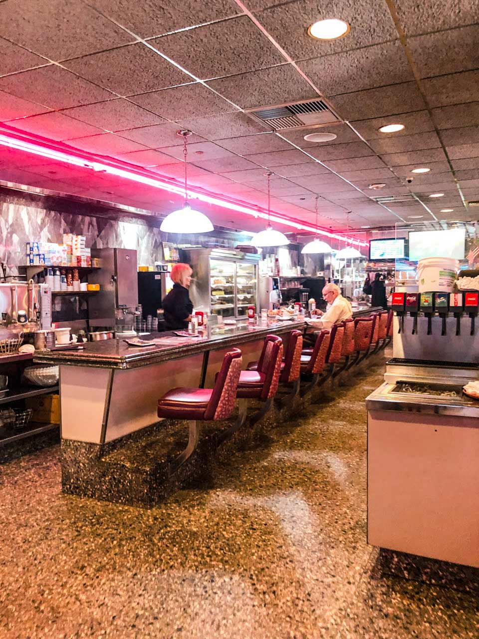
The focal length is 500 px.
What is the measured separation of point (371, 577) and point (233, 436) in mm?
1951

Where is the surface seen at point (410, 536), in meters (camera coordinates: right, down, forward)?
(0.86, 1.10, 2.51)

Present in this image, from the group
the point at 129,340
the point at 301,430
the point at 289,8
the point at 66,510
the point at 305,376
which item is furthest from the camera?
the point at 305,376

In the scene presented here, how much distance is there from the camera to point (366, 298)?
13.0m

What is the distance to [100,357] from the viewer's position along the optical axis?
3.31m

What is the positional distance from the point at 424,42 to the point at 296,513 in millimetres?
3084

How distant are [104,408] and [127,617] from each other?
1.49 meters

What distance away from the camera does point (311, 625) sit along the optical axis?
85.4 inches

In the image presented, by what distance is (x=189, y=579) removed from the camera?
2523 millimetres

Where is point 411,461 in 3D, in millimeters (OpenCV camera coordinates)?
(868, 712, 2504)

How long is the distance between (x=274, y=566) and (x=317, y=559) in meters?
0.25

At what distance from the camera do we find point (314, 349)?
548 centimetres

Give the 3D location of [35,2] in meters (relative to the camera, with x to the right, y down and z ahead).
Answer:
(-1.05, -1.64, 2.56)

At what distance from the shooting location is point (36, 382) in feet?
15.9

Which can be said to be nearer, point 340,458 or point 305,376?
point 340,458

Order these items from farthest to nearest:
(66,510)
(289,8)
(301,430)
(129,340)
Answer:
(301,430) → (129,340) → (66,510) → (289,8)

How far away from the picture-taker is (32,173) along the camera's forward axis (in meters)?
5.86

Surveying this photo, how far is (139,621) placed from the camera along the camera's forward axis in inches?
86.7

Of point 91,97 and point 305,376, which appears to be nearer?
point 91,97

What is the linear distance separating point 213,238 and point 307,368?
5877 millimetres

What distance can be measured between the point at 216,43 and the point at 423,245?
2.99 m

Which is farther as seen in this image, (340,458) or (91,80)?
(340,458)

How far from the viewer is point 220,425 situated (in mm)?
4402
